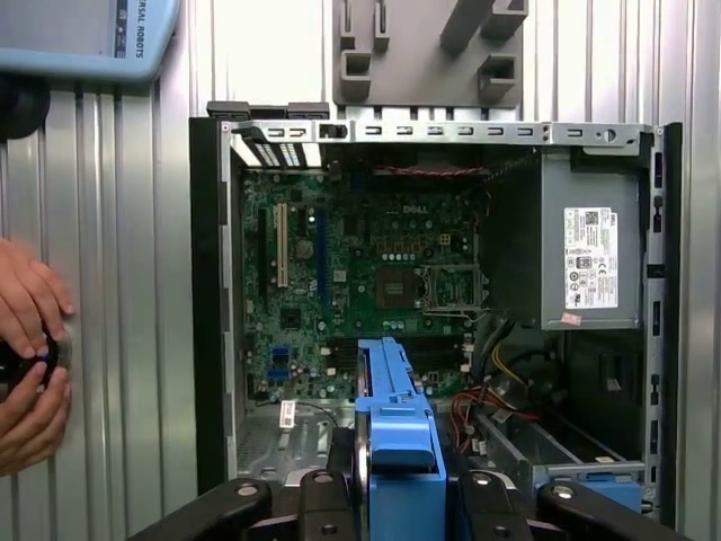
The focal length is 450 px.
[request] camera to the spot at pixel <703, 77> distance pls
I need it in cm.
[reply] Roughly 50.0 cm.
[request] State how much farther from the camera the spot at pixel <410, 263> is than the spot at pixel <363, 512>. I need it in cm.
[reply] Roughly 35.9 cm.
[request] What's the distance between the spot at pixel <141, 231> and the spot at pixel <269, 230>, in cm?
[reply] Roughly 14.1 cm.
[request] What is the distance between the camera and the spot at pixel <141, 231>, in cm?
[reply] Roughly 47.5 cm.
[request] What's the z-distance of the spot at pixel <269, 230> from the camera, in cm?
[reply] Roughly 46.5 cm.
[request] Could you estimate how far the spot at pixel <136, 196> is from the camera, in cm?
[reply] Roughly 47.3 cm.
